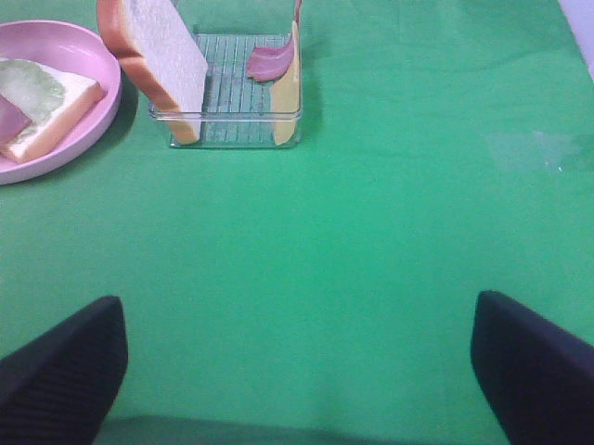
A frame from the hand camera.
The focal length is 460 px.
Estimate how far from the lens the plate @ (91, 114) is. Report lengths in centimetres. That's 43.9cm.
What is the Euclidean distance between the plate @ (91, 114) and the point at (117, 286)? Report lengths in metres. Looks like 0.182m.
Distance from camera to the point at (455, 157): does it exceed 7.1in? Yes
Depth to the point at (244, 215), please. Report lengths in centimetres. Depth: 38.5cm.
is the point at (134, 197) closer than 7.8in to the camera No
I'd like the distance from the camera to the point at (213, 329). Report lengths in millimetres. The point at (213, 329) sits about 332mm away.
